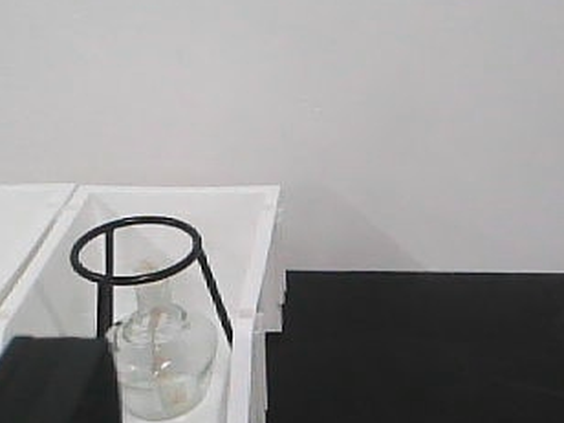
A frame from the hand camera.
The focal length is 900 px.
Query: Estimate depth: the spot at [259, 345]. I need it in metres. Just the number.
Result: 0.554
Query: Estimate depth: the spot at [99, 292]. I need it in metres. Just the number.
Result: 0.565
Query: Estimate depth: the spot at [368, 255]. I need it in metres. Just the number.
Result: 0.784
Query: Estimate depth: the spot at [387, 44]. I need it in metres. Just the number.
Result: 0.694
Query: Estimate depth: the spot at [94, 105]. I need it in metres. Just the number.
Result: 0.745
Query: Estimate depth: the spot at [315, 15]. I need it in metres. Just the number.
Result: 0.690
